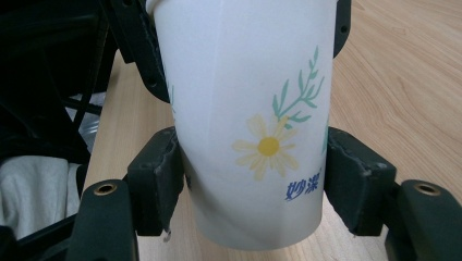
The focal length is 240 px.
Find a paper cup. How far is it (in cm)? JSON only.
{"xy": [247, 48], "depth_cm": 5.7}
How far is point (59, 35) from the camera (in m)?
0.274
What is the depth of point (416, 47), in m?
0.276
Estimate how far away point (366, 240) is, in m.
0.162
